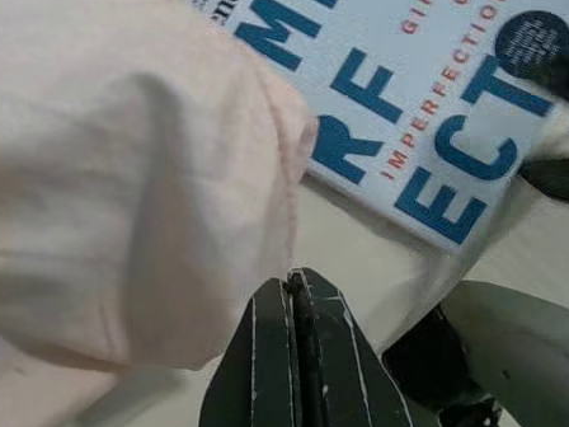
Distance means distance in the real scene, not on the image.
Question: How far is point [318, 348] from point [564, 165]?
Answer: Straight line: 23 cm.

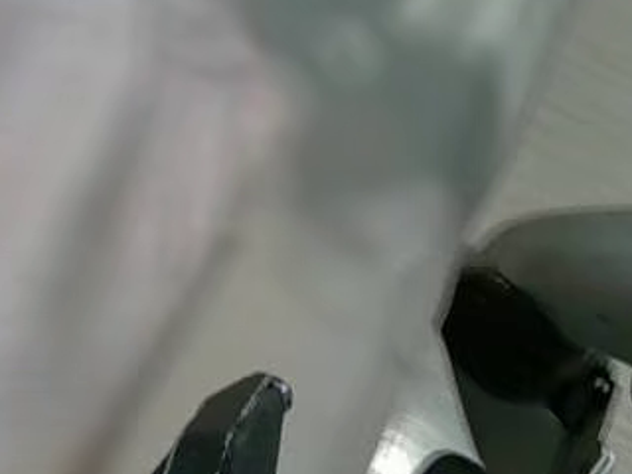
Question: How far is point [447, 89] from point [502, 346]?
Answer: Straight line: 15 cm.

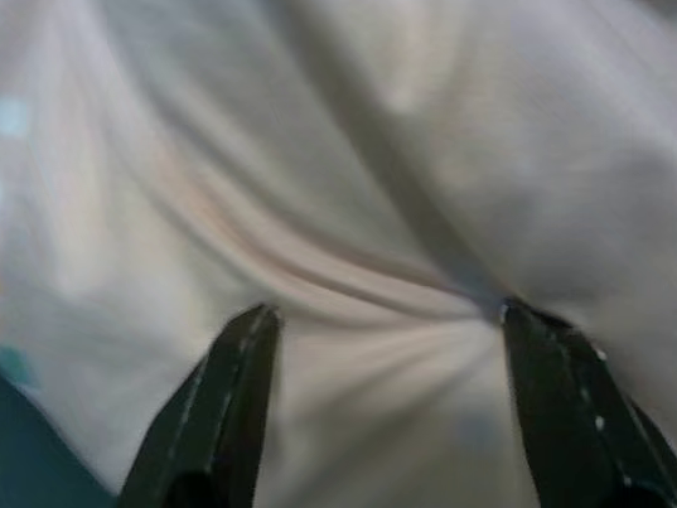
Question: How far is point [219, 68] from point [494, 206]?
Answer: Straight line: 6 cm.

